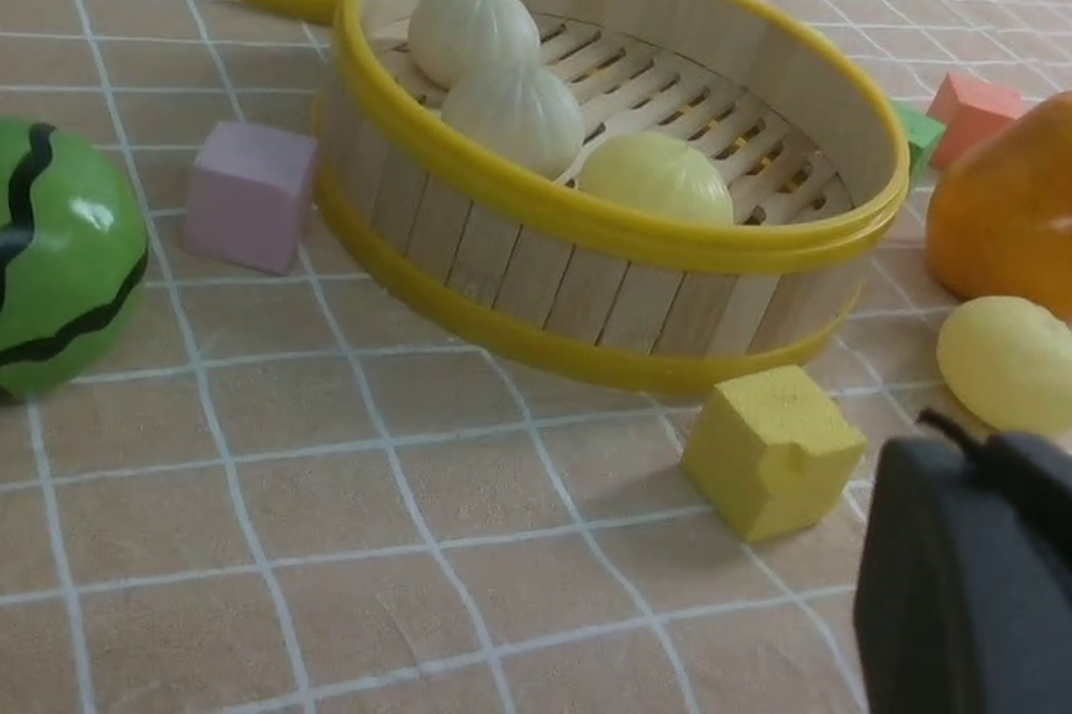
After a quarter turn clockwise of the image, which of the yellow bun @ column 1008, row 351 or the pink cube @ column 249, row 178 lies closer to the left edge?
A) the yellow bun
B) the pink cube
A
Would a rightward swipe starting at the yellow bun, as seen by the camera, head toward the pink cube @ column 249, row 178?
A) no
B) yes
A
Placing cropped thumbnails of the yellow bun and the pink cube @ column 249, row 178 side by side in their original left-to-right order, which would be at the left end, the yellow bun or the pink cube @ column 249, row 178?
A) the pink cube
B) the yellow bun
A
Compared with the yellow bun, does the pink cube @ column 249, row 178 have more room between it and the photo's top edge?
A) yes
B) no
B
